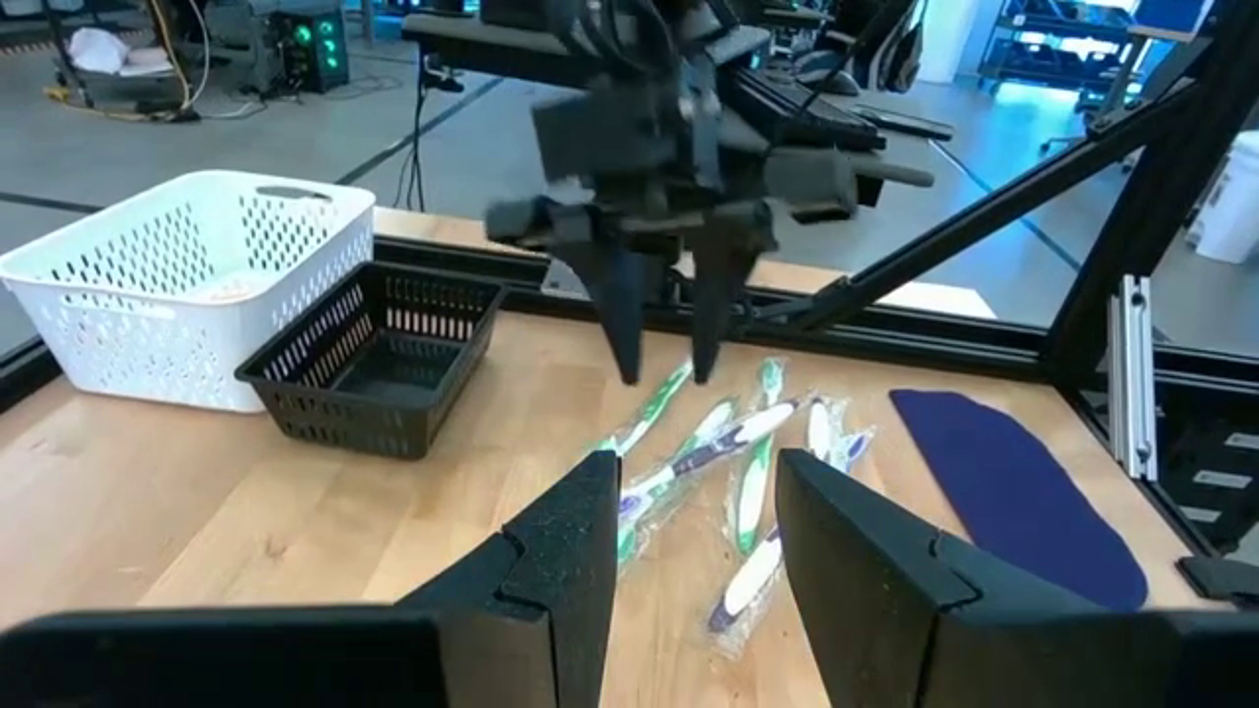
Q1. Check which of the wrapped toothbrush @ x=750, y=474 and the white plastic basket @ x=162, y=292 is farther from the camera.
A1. The white plastic basket.

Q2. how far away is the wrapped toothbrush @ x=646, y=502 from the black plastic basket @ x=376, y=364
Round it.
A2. About 22 cm.

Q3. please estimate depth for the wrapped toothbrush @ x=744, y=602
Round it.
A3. About 31 cm.

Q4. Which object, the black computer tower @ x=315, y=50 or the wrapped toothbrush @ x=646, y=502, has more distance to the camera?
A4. The black computer tower.

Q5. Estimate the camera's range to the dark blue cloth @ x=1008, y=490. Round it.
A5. About 40 cm.

